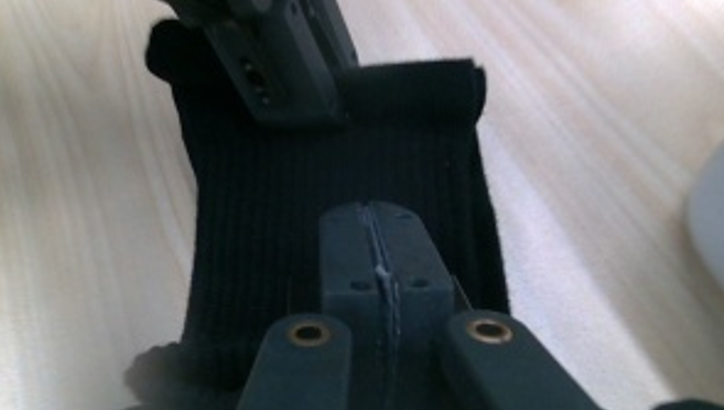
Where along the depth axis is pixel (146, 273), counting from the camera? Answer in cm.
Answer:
15.8 cm
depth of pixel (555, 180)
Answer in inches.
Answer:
6.6 in
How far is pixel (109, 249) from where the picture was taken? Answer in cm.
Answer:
16.2 cm
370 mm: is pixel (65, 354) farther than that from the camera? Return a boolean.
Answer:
false
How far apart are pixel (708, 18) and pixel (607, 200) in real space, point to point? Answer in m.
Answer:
0.083 m
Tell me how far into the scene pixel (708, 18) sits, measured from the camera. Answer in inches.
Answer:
7.6 in
